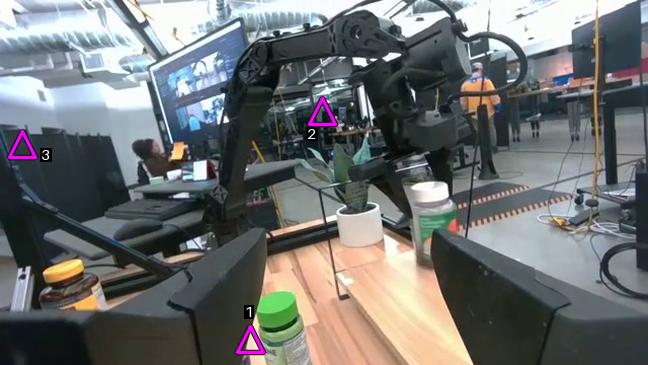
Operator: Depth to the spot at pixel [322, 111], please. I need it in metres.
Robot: 4.70 m
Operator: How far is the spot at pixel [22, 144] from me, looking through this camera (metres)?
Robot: 3.40 m
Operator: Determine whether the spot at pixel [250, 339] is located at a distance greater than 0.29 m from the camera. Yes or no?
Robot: yes
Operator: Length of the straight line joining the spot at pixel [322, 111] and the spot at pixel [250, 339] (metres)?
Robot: 4.43 m
